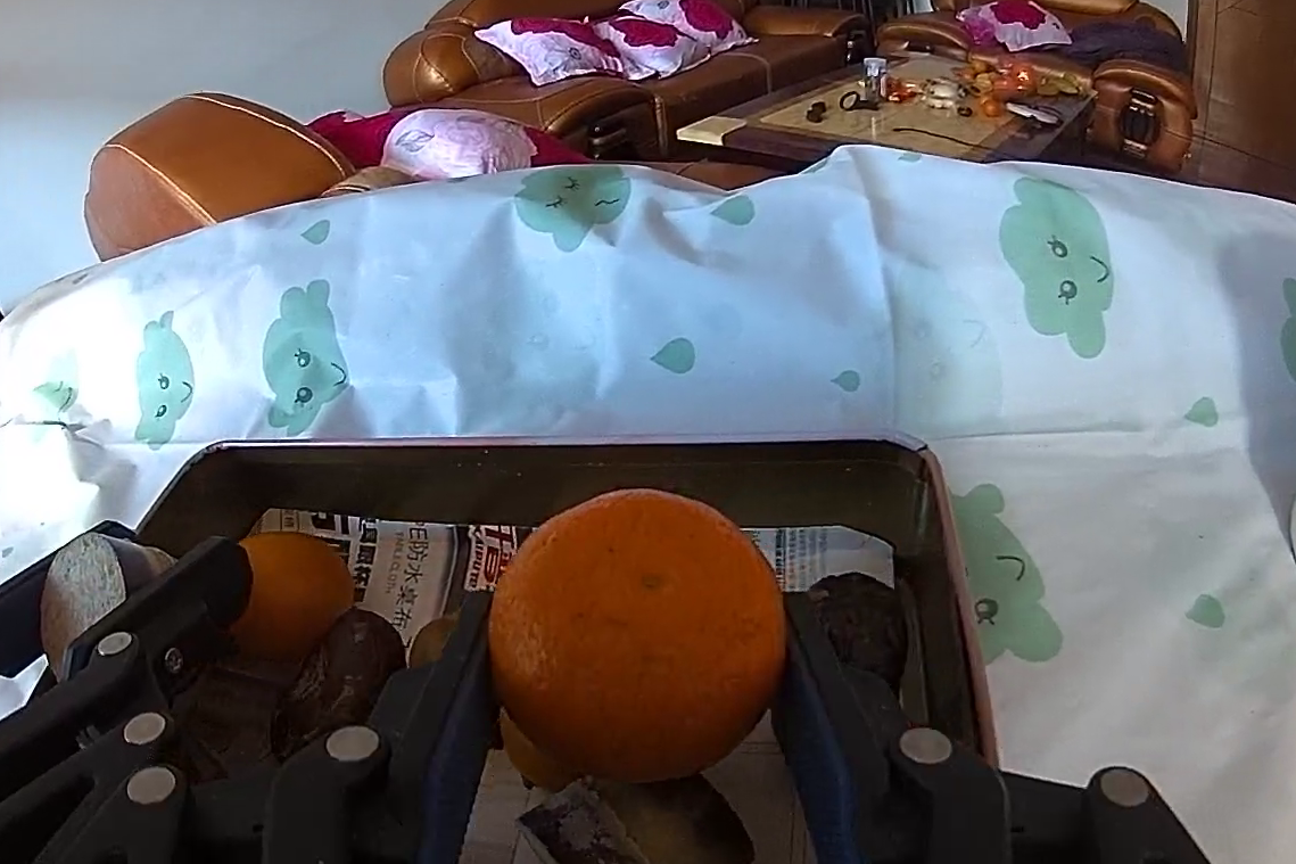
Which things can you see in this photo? Oranges, dark brown items, an open box, a gripper, a patterned tablecloth, sofas, cushions and a cluttered coffee table
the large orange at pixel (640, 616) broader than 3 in nope
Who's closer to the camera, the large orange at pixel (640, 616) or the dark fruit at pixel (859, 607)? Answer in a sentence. Out of the large orange at pixel (640, 616) and the dark fruit at pixel (859, 607), closest to the camera is the large orange.
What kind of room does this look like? It looks like a living room with brown leather seating and a low table.
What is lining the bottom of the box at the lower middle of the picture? Printed paper, like newspaper
